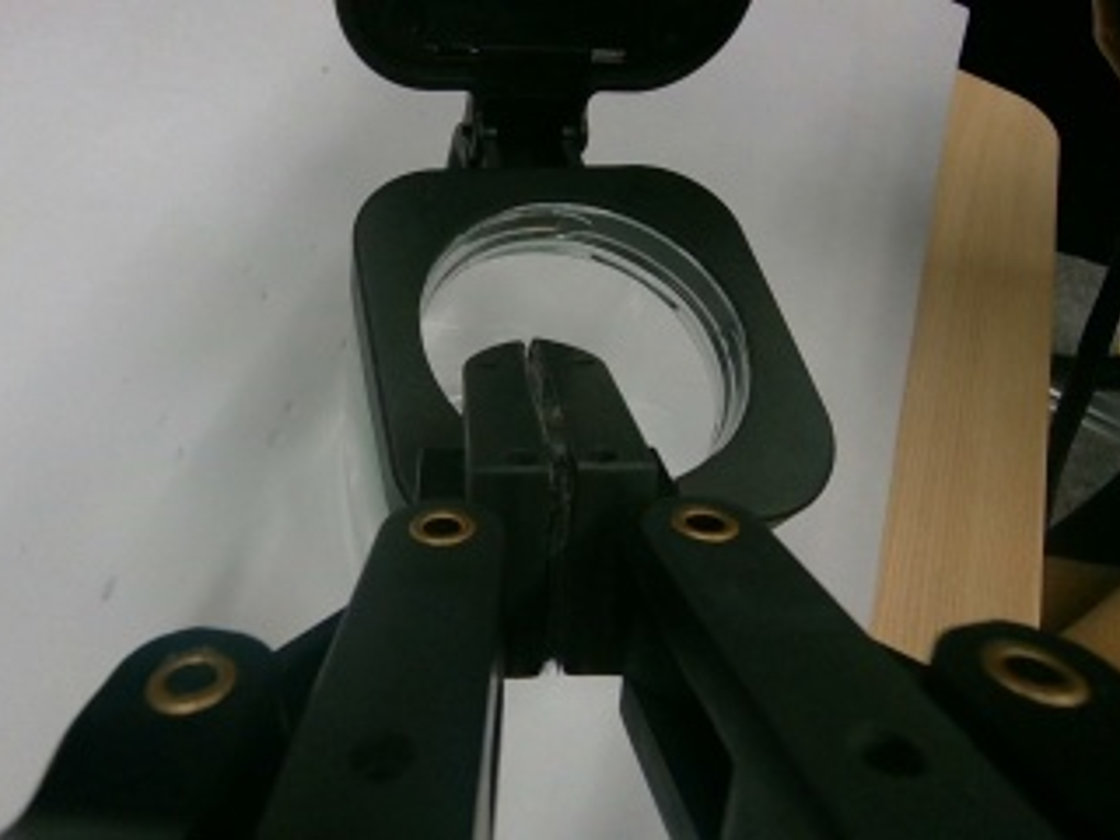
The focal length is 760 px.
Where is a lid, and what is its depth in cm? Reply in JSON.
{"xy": [526, 47], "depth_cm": 13.5}
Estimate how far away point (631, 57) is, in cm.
14.1
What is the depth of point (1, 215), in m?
0.214
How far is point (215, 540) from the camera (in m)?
0.182
